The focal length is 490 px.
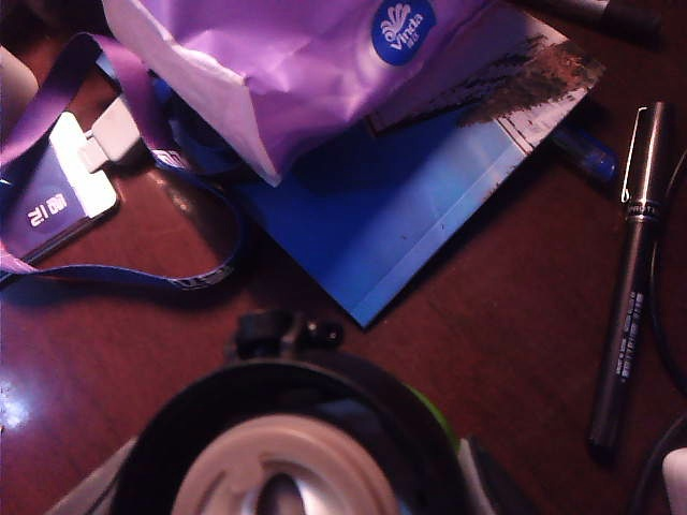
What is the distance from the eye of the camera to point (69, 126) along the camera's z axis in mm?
244

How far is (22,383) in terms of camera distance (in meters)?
0.218

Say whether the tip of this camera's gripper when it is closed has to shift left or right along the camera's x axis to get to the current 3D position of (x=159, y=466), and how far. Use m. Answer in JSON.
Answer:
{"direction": "left", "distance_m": 0.026}

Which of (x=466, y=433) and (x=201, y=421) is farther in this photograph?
(x=466, y=433)

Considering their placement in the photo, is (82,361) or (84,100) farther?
(84,100)

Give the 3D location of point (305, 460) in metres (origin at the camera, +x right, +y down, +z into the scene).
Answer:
(-0.007, 0.035, 0.082)

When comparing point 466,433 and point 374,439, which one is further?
point 466,433

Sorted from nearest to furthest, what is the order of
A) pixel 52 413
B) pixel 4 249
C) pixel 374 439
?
pixel 374 439, pixel 52 413, pixel 4 249

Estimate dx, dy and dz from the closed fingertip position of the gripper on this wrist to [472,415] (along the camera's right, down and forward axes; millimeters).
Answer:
(55, 23, 88)

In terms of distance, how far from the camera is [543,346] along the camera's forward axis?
18.7 cm

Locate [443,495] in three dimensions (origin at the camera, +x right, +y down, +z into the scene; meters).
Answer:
(0.016, 0.041, 0.083)

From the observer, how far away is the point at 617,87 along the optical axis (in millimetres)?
210

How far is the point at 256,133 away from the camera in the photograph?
162 millimetres

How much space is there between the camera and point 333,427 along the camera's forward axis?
8.4 cm

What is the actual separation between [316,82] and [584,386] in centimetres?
14.5

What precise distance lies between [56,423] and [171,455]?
156 millimetres

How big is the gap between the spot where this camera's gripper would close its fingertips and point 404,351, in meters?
0.104

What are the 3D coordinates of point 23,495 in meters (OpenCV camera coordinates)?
(-0.137, 0.101, 0.204)

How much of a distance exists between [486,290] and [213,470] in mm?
139

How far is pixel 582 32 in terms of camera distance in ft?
0.719

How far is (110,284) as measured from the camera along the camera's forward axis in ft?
0.737

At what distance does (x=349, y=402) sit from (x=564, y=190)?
6.12 inches

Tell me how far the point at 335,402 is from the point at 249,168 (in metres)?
0.149

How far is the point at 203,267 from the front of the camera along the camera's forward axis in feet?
0.718

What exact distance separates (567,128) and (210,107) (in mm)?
142

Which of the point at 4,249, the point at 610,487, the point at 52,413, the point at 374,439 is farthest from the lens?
the point at 4,249

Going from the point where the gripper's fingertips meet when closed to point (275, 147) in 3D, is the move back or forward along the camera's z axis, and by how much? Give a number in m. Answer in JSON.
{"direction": "forward", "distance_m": 0.076}
